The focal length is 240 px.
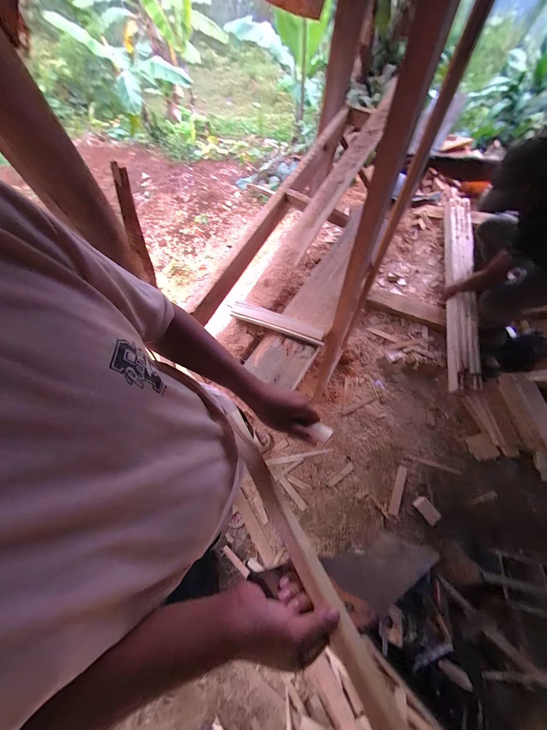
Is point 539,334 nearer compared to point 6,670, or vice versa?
point 6,670

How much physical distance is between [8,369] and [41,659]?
0.626 ft

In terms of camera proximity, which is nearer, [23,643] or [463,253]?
[23,643]

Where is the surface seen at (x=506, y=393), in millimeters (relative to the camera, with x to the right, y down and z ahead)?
(1125, 138, 1181)

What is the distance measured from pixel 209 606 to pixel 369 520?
1.020 meters

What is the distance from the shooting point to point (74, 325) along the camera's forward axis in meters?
0.205

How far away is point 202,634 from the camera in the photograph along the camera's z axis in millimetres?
290

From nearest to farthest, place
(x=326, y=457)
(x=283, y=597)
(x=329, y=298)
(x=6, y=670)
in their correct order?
(x=6, y=670), (x=283, y=597), (x=329, y=298), (x=326, y=457)

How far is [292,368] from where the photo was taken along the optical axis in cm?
66.6

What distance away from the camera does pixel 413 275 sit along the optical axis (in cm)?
153.3

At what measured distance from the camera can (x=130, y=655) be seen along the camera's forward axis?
27.5 centimetres

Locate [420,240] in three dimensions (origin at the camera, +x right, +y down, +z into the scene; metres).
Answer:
(1.001, -0.845, 1.661)

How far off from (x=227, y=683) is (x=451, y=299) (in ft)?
6.479

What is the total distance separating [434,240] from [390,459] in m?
1.420

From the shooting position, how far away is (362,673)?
0.922ft

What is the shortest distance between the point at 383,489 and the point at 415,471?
0.181 metres

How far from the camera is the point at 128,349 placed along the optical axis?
0.808ft

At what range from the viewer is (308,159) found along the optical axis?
44.02 inches

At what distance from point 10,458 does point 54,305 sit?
0.377 feet

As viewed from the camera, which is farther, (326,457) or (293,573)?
(326,457)

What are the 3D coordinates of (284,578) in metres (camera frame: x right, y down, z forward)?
(0.016, 0.306, 0.350)

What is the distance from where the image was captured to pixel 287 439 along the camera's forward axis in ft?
4.158

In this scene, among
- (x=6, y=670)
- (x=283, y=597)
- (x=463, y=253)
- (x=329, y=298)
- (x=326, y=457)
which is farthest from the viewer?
(x=463, y=253)
